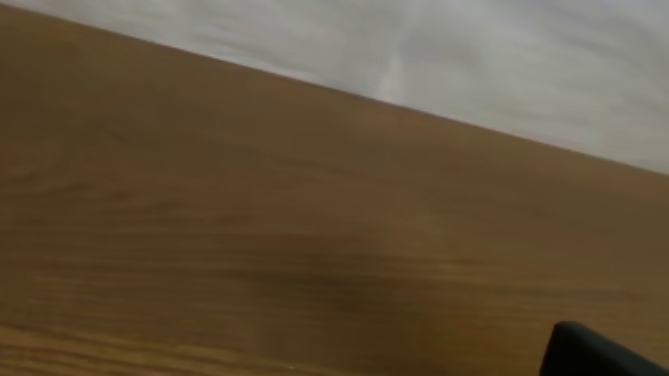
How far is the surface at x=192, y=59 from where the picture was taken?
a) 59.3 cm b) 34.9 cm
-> a)
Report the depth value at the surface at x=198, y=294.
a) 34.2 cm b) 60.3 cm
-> a)
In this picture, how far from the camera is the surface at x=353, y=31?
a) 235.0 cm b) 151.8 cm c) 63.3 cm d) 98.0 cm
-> c)
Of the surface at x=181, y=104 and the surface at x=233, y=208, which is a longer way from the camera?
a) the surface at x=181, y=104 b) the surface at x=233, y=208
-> a)
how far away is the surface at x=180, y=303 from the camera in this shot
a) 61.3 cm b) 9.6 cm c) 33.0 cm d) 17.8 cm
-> c)
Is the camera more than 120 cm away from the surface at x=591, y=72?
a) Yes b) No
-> b)
